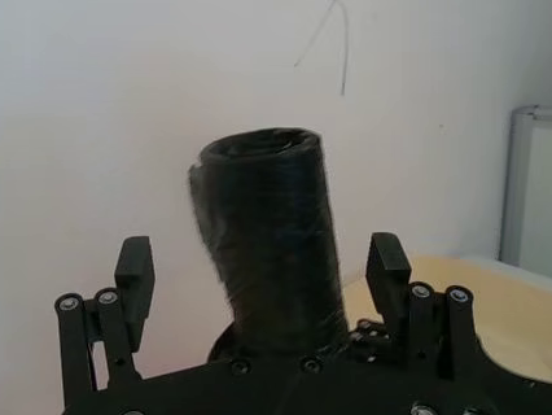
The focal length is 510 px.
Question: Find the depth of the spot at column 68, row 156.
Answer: Roughly 0.42 meters

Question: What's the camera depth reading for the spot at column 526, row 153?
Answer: Roughly 1.05 meters

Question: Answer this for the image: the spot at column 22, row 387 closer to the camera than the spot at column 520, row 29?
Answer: Yes

